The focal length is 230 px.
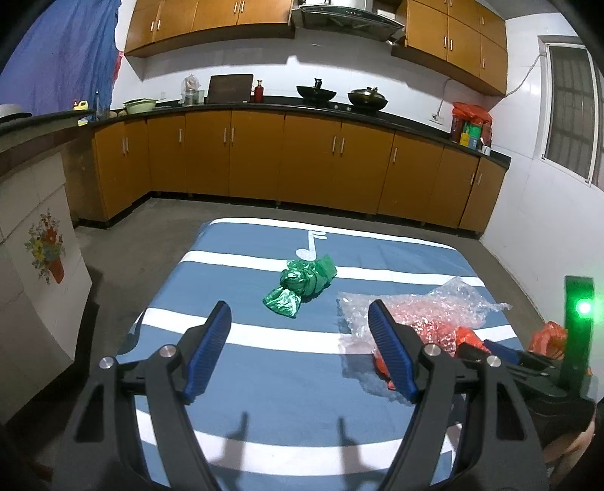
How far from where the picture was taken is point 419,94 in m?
1.595

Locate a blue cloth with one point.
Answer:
(57, 57)

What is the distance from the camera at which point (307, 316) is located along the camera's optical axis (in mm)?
265

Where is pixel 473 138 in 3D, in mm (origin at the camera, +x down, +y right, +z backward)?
(-985, 1568, -1491)

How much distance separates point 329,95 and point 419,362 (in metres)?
1.806

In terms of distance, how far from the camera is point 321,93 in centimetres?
141.5

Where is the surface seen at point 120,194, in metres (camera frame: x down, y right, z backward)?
(-0.380, -1.311, -1.278)

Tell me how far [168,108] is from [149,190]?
0.697 metres

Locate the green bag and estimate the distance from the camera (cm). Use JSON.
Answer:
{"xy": [302, 283], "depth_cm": 27.5}

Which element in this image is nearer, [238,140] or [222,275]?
[222,275]

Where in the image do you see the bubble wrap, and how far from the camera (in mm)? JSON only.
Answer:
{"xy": [423, 306], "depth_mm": 207}

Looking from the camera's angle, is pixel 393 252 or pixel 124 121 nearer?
pixel 393 252

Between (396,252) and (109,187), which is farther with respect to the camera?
(109,187)

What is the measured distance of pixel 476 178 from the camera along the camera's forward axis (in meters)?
1.430

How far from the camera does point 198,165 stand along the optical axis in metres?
1.538

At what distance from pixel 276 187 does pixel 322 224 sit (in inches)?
16.61

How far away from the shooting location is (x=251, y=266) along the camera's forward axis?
1.092 feet

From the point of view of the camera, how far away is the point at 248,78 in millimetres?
1598

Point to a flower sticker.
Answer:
(38, 264)

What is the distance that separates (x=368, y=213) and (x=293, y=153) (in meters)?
0.703

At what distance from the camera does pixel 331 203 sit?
166.3 cm
